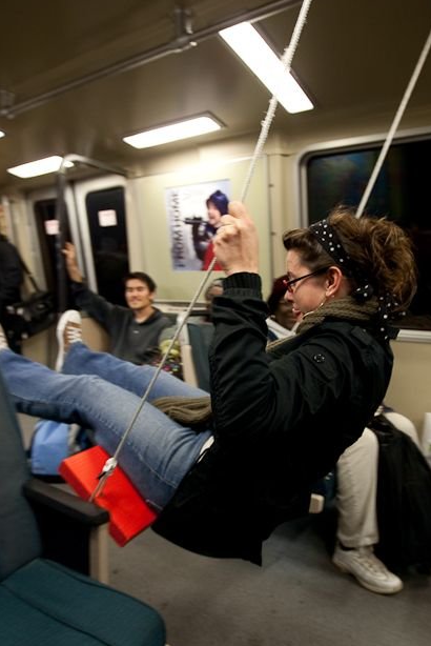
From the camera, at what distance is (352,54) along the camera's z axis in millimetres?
2223

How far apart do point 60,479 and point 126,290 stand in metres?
1.50

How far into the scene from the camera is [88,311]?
3.99 meters

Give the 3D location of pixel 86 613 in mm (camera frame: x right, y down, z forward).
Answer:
(-337, 769, 1045)

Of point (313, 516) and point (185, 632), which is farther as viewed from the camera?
point (313, 516)

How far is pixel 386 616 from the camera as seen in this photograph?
5.31 feet

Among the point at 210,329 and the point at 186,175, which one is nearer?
the point at 210,329

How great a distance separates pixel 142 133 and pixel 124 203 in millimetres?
997

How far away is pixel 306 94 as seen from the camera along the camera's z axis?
8.83ft

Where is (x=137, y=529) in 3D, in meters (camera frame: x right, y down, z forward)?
(-0.24, 0.66, 1.26)

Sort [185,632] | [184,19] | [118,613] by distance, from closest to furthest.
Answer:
[118,613]
[185,632]
[184,19]

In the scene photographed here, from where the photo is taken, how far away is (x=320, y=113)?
2993 mm

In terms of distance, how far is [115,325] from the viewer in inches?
143

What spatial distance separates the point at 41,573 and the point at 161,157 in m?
3.66

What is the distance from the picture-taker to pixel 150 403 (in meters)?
1.58

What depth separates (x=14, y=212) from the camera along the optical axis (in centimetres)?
565

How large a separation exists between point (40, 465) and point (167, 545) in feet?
2.92

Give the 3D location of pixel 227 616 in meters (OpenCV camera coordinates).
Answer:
(0.06, 1.28, 1.68)

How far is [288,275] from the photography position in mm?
1213

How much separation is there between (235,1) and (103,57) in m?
0.91

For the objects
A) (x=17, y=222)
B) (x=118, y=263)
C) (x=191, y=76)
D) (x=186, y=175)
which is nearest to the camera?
(x=191, y=76)

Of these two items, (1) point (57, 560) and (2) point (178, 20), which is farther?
(2) point (178, 20)

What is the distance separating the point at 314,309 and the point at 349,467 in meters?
1.05
